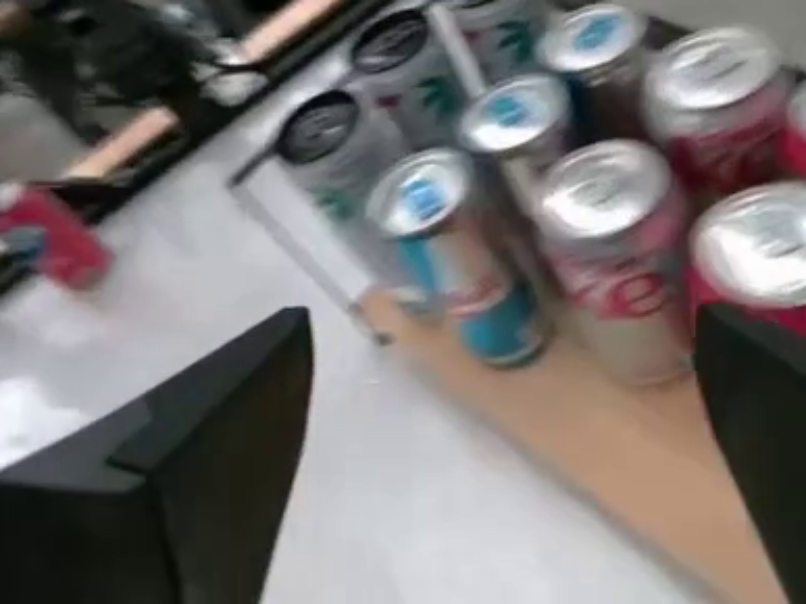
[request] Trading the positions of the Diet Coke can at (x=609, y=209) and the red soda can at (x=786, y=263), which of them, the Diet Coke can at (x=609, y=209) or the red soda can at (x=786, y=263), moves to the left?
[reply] the red soda can
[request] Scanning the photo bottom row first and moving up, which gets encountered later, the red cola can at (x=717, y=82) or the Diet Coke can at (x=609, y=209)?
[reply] the red cola can
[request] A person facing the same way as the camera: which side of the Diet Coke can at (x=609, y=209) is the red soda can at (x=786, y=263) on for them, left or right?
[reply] right
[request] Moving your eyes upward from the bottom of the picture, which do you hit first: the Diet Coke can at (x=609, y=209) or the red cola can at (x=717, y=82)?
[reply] the Diet Coke can
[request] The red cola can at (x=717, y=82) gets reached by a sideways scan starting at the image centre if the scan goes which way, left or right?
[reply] right
